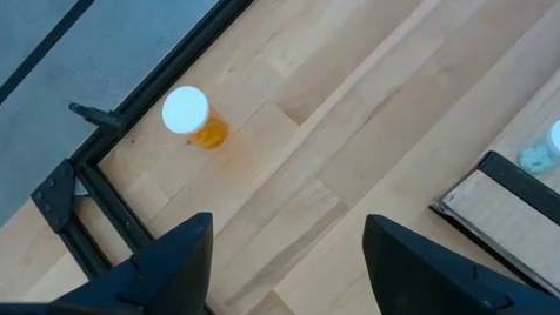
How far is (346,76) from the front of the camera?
15.43 inches

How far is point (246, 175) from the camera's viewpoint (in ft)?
1.279

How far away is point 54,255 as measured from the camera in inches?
16.32

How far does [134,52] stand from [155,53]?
0.325 feet

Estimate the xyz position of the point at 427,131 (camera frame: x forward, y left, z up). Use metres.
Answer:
(0.363, -0.136, 0.024)

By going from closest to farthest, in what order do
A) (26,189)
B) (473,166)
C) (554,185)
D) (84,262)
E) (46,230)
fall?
(554,185) < (473,166) < (84,262) < (46,230) < (26,189)

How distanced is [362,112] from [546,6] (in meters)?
0.189

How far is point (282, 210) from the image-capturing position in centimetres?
37.4

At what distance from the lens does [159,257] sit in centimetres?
7.3

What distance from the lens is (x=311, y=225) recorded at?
0.365 meters

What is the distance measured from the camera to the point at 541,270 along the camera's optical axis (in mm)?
279

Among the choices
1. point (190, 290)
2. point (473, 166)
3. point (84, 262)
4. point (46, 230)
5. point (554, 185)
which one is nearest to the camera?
point (190, 290)

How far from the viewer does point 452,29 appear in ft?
1.246

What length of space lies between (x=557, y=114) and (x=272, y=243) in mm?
256

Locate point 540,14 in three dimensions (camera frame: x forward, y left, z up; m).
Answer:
(0.366, -0.238, 0.131)

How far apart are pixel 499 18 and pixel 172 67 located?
0.331m

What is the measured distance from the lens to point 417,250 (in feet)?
0.264

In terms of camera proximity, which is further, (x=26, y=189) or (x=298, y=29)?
(x=26, y=189)

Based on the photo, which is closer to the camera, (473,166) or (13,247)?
(473,166)

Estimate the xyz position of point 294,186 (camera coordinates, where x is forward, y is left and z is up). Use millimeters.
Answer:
(377, -14, -28)

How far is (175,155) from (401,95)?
240mm

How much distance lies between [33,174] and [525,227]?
5.501 ft

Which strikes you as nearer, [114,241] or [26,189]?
[114,241]
